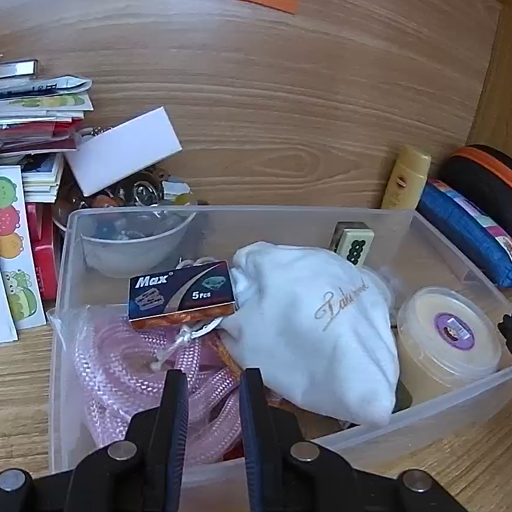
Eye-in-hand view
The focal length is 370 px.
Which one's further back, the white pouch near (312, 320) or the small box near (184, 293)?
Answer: the small box
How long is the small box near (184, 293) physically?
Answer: 4.6cm
